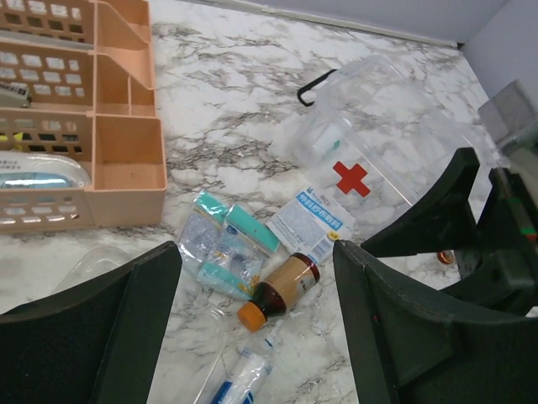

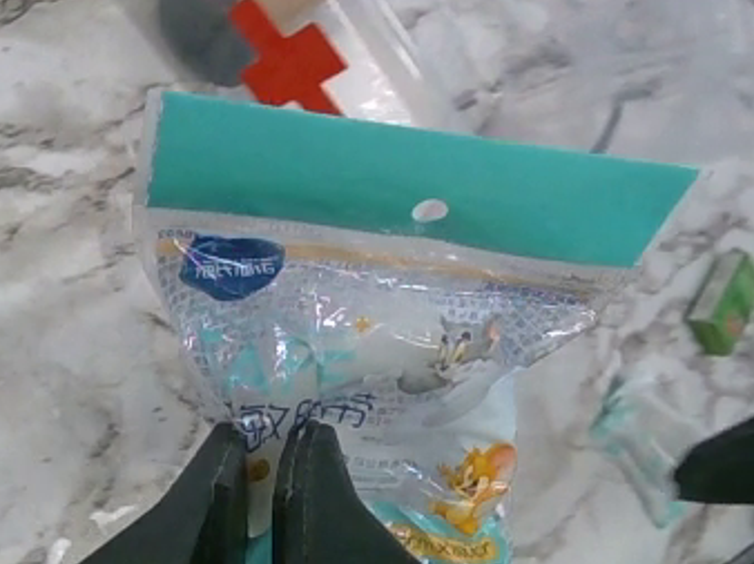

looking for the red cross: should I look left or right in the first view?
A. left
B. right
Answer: B
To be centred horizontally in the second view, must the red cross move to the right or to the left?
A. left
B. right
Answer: B
